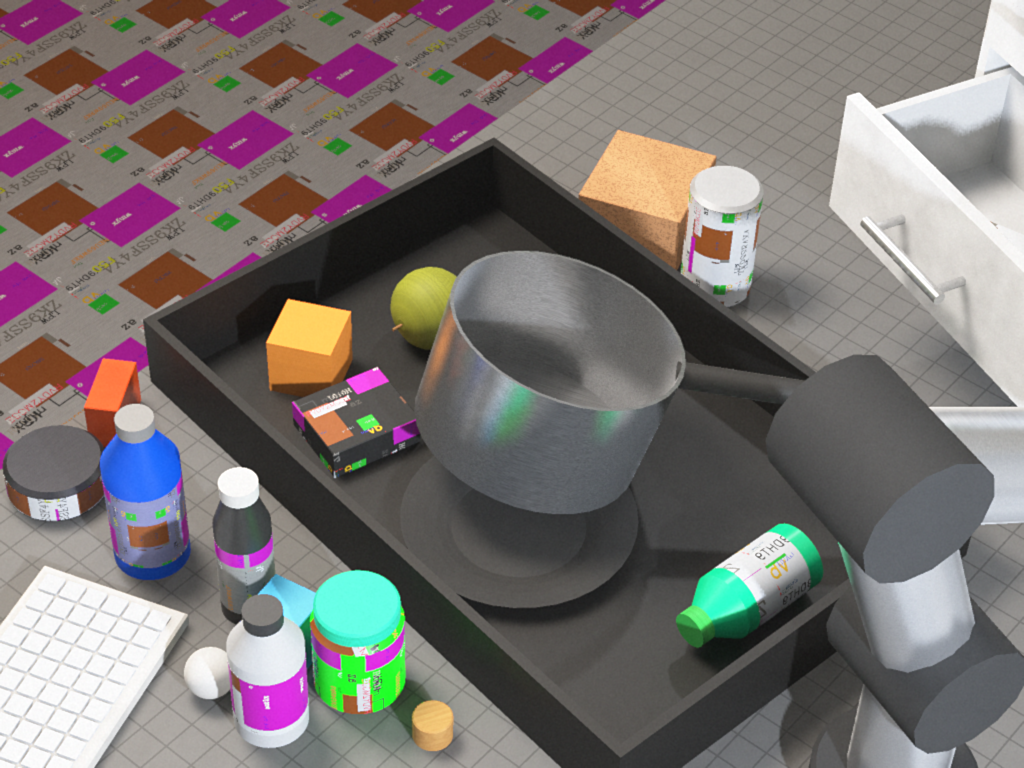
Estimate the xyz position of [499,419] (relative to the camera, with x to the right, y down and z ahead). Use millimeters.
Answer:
(-10, 28, 1689)

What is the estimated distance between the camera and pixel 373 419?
1.841 metres

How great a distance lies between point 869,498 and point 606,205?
2.617ft

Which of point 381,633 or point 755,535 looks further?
point 755,535

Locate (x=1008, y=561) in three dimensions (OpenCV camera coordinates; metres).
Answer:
(0.410, 0.147, 1.787)

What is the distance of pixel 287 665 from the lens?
157.7 cm

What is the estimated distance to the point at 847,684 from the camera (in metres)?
1.691

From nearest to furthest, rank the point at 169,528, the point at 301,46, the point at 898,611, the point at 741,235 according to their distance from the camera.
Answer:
the point at 898,611, the point at 169,528, the point at 741,235, the point at 301,46

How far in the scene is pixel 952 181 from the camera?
1.911 metres

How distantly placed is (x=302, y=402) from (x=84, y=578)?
0.242 metres

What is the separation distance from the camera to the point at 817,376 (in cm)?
130.5

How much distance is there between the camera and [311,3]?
3377 mm

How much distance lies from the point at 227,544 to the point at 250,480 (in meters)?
0.056

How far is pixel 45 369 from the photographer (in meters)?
2.778

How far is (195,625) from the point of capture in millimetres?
1717

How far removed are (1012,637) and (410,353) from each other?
58.3cm

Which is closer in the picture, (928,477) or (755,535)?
(928,477)
